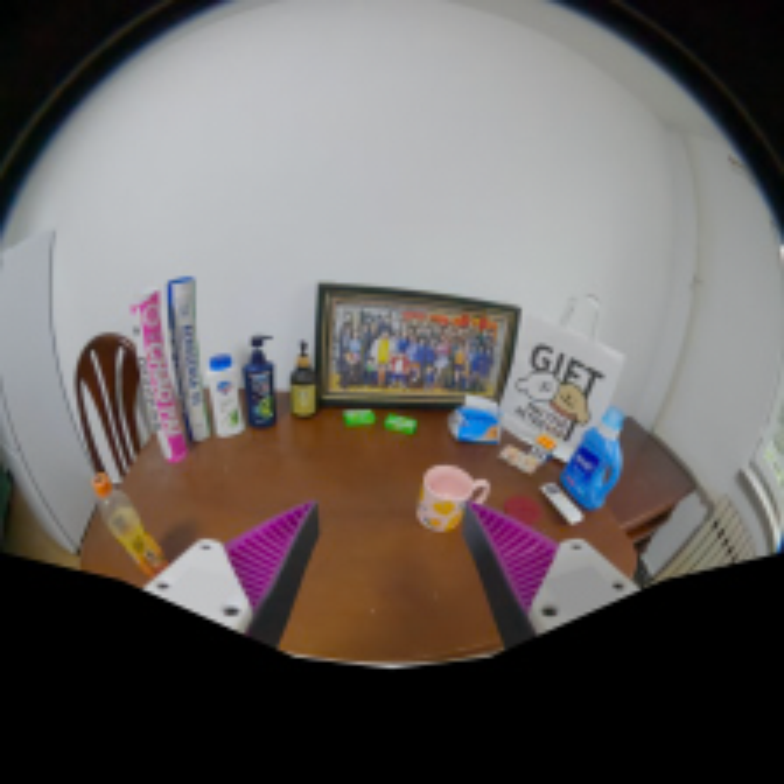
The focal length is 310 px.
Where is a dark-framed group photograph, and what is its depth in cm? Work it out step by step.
Position in the image: (418, 348)
Edges: (415, 403), (418, 291)
Apparent size = √((418 − 415)² + (403 − 291)²) = 112 px
True size ≈ 33.7 cm
Distance = focal length × true size / apparent size = 310 × 33.7 / 112 = 93.3 cm
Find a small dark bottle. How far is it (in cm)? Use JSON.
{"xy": [306, 383], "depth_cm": 77.2}
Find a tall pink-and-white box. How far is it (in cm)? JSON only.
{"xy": [159, 365], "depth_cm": 47.6}
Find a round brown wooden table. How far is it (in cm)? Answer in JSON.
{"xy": [351, 579], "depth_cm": 42.8}
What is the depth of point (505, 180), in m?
0.739
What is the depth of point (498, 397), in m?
1.003
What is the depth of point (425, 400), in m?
0.936
